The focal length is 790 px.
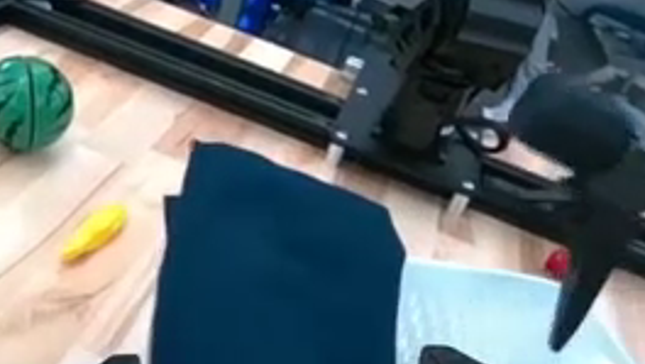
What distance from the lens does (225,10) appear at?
7.961 ft

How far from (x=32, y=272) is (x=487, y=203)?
39.4 centimetres

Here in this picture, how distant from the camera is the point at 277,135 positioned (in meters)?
0.676

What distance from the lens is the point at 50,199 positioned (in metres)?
0.486

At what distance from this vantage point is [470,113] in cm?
66.8

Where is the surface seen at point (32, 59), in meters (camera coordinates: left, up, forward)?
(0.193, 0.082, 0.511)

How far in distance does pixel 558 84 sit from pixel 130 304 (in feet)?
0.802

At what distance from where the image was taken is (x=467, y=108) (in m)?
0.665

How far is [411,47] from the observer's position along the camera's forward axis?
64.3cm

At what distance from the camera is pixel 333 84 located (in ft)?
2.581

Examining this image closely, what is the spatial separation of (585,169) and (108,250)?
0.267m

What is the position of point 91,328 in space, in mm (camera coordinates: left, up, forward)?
(123, -78, 404)

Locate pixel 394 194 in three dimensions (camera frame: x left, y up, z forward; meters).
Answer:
(-0.055, -0.011, 0.654)

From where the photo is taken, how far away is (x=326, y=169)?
0.651m

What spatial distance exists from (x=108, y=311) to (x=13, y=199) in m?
0.110

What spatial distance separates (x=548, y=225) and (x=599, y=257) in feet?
1.075

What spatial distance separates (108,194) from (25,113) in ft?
0.246

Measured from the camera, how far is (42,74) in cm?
50.5
